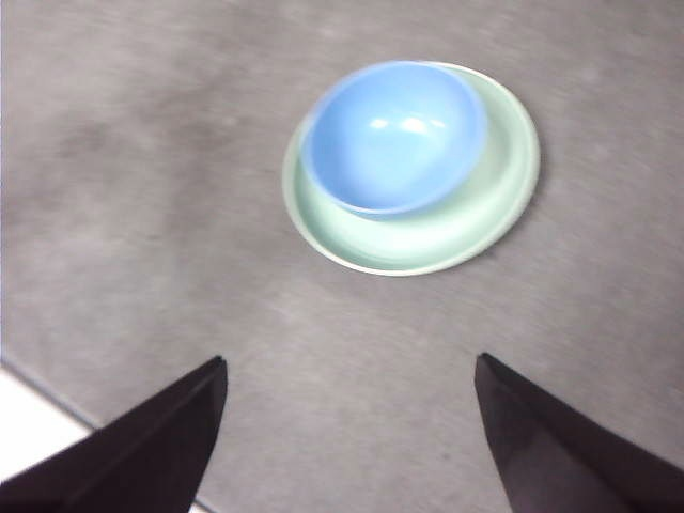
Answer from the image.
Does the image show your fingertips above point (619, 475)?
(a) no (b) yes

(b)

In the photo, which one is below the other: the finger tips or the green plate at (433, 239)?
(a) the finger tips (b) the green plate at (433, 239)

(a)

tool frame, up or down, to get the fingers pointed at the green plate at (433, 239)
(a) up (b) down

(b)

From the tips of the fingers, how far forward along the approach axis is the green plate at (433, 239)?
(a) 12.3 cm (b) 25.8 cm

(b)

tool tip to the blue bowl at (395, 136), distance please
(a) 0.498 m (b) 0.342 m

(b)

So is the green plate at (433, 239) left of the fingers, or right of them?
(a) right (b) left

(a)

